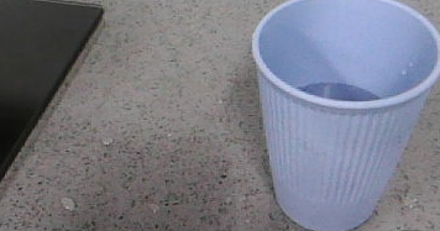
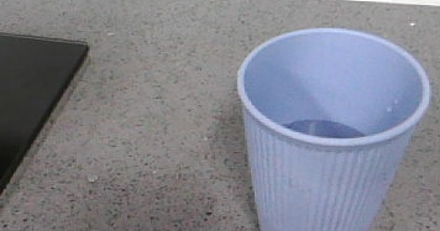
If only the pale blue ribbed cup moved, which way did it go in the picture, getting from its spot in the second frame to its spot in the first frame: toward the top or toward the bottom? Toward the top.
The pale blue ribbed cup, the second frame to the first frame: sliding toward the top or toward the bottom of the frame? Toward the top.
